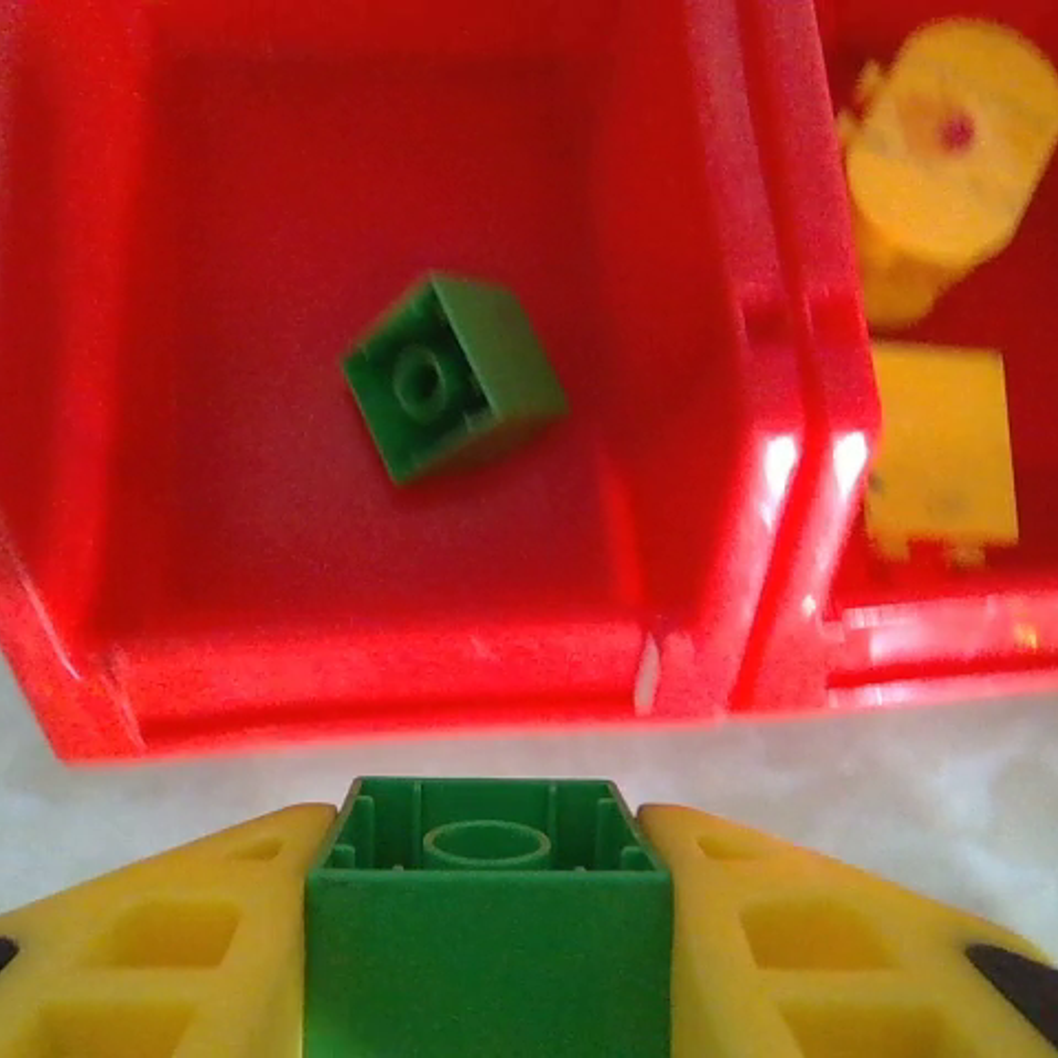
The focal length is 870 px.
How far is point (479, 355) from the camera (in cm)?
17.3
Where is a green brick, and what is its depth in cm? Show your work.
Position in the image: (490, 929)
Endpoints: (305, 918), (671, 918)
Apparent span = 671 − 305 = 366 px
Actual span ≈ 2.9 cm
Distance from the camera = focal length × actual span / apparent span = 870 × 2.9 / 366 = 6.9 cm
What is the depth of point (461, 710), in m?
0.156
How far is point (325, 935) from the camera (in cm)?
6.7
